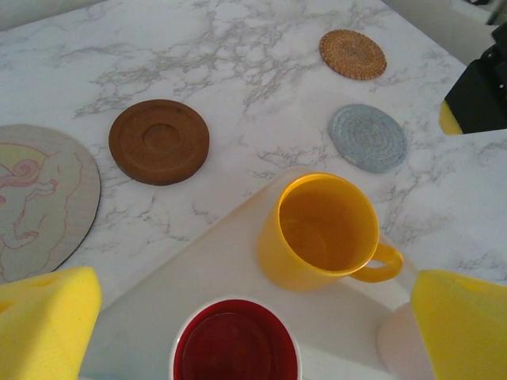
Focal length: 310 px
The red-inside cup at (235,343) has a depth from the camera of 26.4 centimeters.
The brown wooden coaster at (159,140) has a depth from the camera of 34.7 centimeters.
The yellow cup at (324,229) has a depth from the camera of 31.0 centimeters.
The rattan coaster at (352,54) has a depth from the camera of 47.6 centimeters.
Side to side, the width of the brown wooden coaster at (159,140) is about 10.8 centimeters.
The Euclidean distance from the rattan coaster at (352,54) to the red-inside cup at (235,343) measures 43.6 centimeters.
